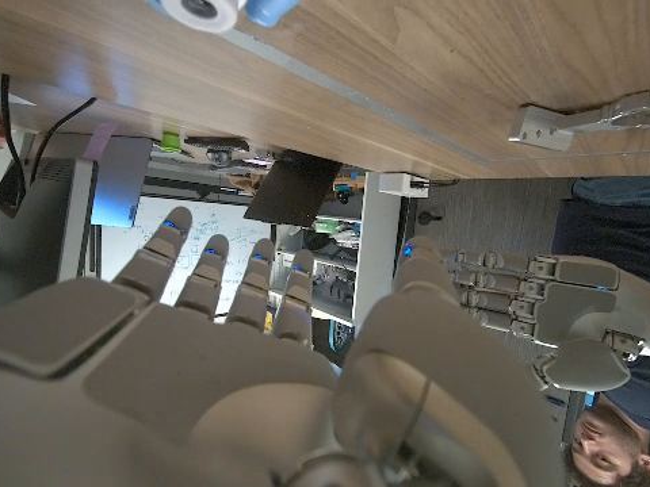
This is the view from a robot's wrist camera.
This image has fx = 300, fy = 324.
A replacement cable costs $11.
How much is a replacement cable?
$11

Next: the spot located at x=543, y=127 or the spot at pixel x=122, y=115, which is closer to the camera?
The spot located at x=543, y=127

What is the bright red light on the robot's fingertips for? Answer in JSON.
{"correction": "The lights on the fingertips are blue, not red, and the photo doesn't show what they are for."}

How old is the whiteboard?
The photo can't show how old the whiteboard is.

How far is the spot at pixel x=106, y=52 from me, looking through this camera? A rough figure will do.
10 inches

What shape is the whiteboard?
Rectangular

